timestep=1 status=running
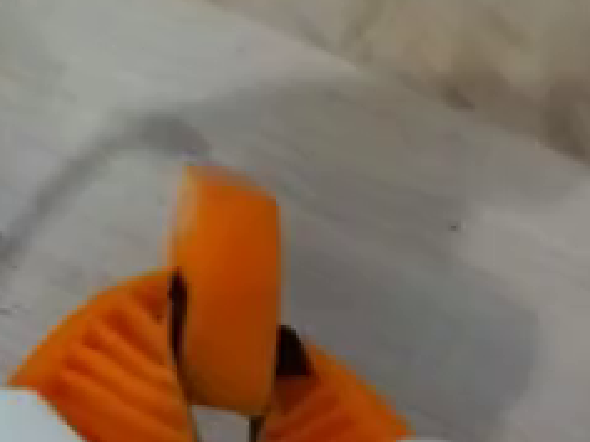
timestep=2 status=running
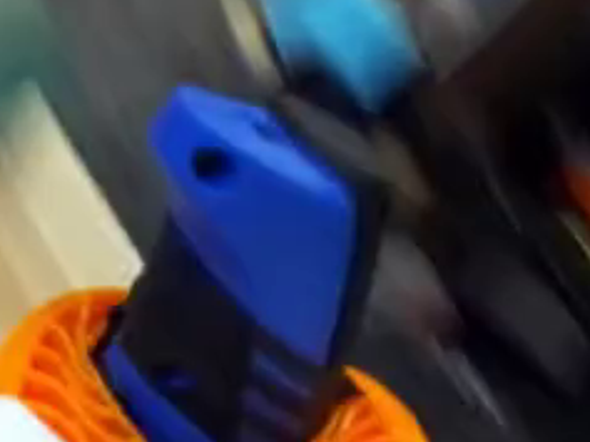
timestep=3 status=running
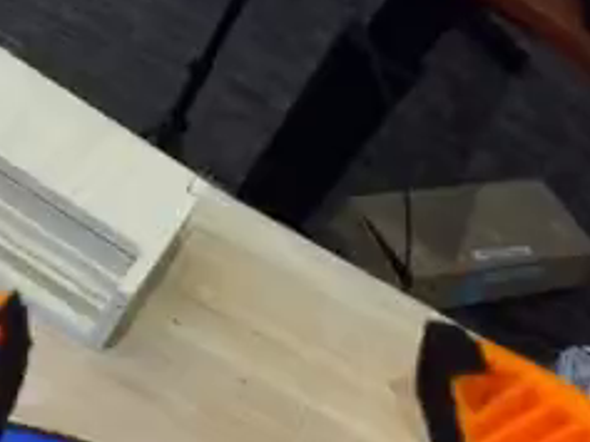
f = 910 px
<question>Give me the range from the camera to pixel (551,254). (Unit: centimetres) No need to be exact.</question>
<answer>217</answer>
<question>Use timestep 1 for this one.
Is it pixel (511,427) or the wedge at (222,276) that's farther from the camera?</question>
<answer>pixel (511,427)</answer>
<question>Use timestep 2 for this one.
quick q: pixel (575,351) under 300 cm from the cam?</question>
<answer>yes</answer>
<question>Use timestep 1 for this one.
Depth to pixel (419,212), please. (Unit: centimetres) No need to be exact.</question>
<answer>30</answer>
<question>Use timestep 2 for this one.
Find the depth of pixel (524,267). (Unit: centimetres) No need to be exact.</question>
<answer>282</answer>
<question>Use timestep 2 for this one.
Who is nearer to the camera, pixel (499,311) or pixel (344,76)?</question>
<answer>pixel (344,76)</answer>
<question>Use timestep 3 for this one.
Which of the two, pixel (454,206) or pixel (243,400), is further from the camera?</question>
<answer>pixel (454,206)</answer>
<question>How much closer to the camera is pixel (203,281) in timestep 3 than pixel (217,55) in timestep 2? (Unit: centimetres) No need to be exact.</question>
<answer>289</answer>
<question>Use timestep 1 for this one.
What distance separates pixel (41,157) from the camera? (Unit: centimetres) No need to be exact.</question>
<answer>28</answer>
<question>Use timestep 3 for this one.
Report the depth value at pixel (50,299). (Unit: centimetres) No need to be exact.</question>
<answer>49</answer>
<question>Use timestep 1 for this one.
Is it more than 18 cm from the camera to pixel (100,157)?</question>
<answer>yes</answer>
